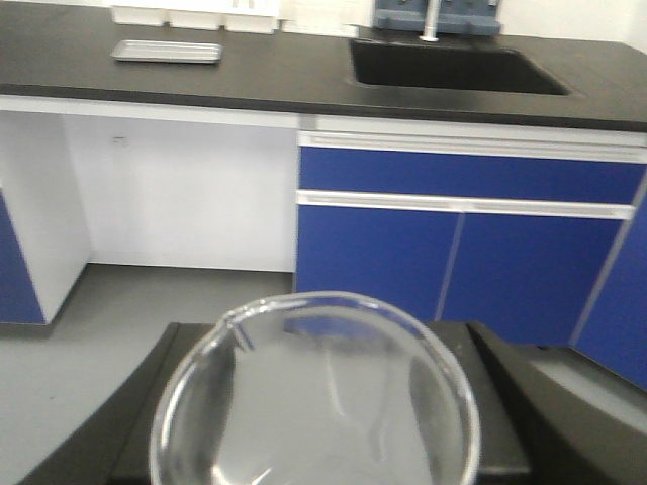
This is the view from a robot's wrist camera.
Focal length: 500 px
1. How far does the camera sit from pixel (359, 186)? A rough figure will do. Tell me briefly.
Looks like 1140 millimetres.
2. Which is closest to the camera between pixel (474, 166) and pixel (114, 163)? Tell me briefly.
Pixel (474, 166) is nearer the lens.
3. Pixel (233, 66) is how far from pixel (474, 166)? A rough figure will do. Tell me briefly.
Straight line: 601 millimetres.
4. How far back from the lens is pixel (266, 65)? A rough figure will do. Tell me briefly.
It's roughly 1197 millimetres from the lens.
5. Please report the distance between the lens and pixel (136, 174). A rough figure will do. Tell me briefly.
Approximately 1510 millimetres.
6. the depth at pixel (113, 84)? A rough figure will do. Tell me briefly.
It's about 1019 millimetres away.
